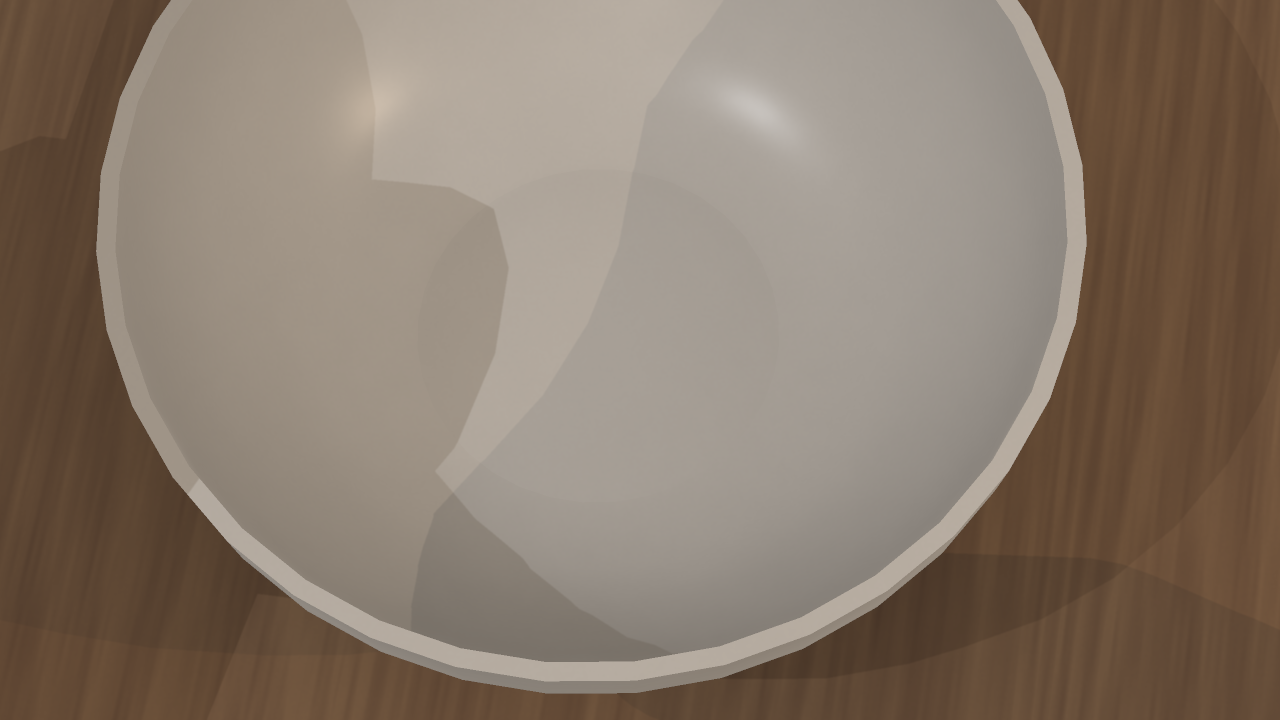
I want to know how far the surface at x=1111, y=398 is from the bowl @ x=590, y=310. Report lengths in m. Answer in JSON. -> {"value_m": 0.09}
need distance the surface at x=1031, y=418 to the surface at x=210, y=47
Report lengths in m. Answer in JSON. -> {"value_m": 0.15}
depth of the bowl @ x=590, y=310
Report lengths in m. Answer in JSON. -> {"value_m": 0.61}
Guess how far the surface at x=654, y=656 is from the lens. Report lengths in m. Answer in JSON. -> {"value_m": 0.56}
